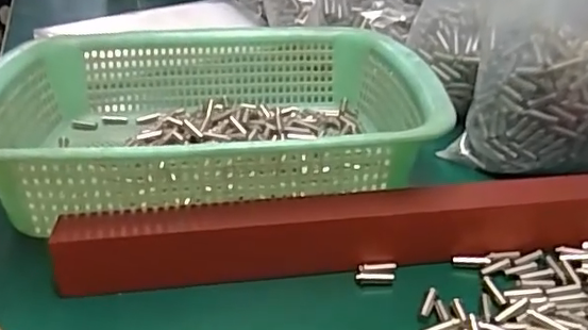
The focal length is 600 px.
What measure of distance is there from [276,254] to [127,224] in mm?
84

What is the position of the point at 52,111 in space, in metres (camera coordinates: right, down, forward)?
(-0.187, -0.042, 0.467)

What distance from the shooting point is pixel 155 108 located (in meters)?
0.517

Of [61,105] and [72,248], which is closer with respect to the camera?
[72,248]

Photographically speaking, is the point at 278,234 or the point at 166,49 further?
the point at 166,49

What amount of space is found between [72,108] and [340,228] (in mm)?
256

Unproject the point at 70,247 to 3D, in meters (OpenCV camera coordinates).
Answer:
(-0.117, 0.043, 0.319)

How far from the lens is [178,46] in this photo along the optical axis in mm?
499

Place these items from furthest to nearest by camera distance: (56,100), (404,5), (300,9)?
(300,9) → (404,5) → (56,100)

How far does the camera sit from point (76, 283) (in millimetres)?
331

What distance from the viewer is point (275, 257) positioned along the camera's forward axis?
0.341 meters

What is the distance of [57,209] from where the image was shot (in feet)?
1.114

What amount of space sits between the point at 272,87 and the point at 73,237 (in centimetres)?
24.8

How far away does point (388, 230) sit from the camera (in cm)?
34.4

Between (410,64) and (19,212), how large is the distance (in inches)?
10.86

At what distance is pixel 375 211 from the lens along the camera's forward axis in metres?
0.341

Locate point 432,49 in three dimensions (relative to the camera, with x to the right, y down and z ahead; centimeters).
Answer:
(11.7, -9.8, 50.4)

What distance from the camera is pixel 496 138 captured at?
43.0cm

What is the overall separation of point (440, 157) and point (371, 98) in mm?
76

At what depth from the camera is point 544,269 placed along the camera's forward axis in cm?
34.7

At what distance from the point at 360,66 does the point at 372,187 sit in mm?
172

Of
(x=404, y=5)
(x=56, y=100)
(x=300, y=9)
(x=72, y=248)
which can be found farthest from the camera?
(x=300, y=9)

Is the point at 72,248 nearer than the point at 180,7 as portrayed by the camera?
Yes
